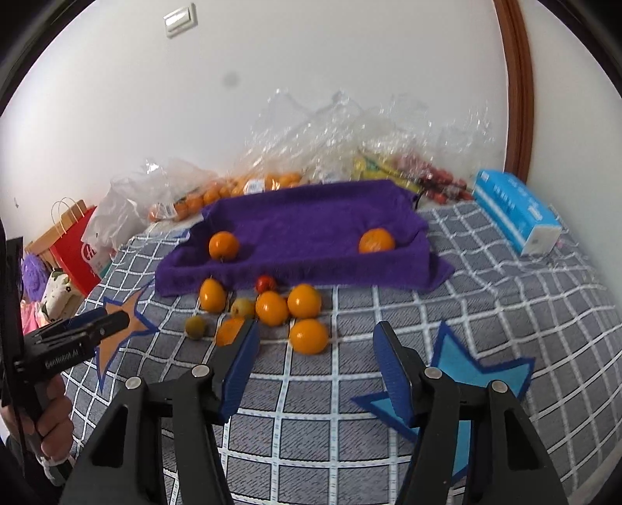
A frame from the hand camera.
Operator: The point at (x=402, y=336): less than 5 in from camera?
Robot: No
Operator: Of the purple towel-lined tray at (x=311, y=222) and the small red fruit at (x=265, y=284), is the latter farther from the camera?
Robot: No
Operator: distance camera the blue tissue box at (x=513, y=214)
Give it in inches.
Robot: 9.7 in
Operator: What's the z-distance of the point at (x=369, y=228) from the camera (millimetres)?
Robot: 333 mm
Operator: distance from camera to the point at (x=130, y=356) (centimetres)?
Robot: 20.7 cm
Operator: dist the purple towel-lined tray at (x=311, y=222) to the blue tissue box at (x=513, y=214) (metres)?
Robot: 0.313 m
